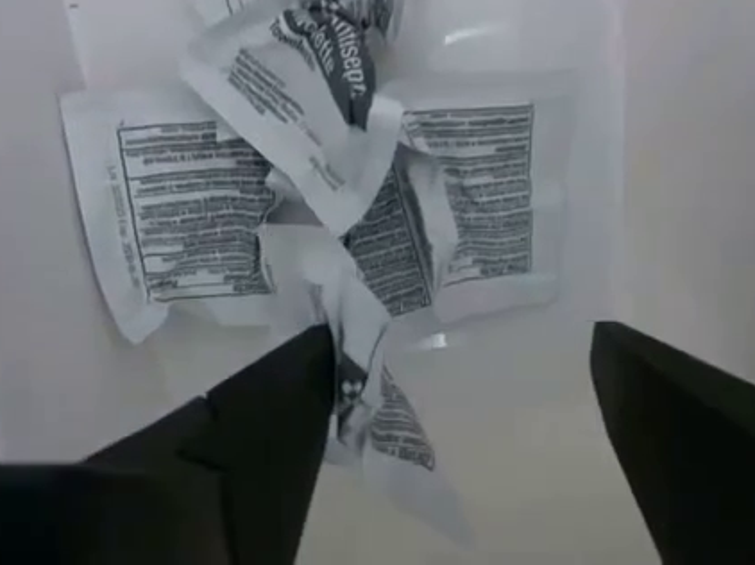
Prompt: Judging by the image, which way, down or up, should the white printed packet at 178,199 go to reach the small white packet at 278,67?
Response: up

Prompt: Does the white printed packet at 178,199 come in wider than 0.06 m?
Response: no

